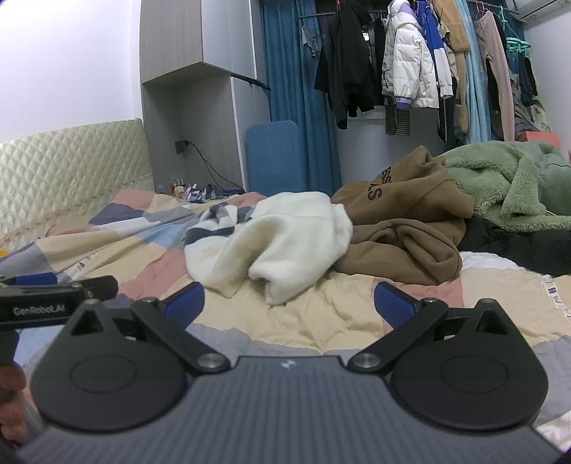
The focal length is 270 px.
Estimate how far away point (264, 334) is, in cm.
39.7
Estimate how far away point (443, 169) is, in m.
0.599
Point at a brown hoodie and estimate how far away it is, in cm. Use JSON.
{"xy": [407, 216], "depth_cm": 60.0}
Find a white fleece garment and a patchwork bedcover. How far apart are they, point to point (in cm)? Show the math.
White fleece garment: at (294, 236), depth ≈ 49.0 cm
Patchwork bedcover: at (134, 240), depth ≈ 74.7 cm
Offset in the image plane ≈ 51.3 cm
Depth offset = 74.7 - 49.0 = 25.7 cm
Total distance = √(offset in the image plane² + depth offset²) = √(51.3² + 25.7²) = 57.4 cm
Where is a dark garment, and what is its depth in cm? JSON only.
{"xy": [343, 76], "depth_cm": 135.9}
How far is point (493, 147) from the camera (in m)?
0.617
